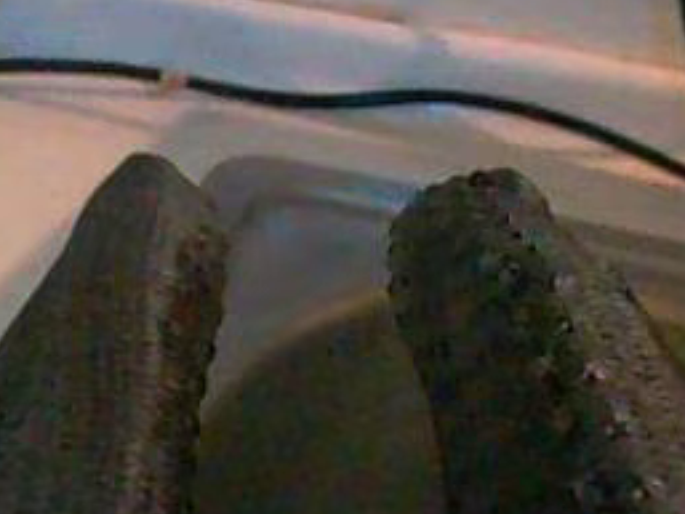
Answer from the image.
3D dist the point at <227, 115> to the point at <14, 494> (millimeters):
343
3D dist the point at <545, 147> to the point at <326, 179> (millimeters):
90
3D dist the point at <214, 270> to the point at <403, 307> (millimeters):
21
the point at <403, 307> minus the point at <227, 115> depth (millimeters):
-294
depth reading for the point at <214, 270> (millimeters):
90
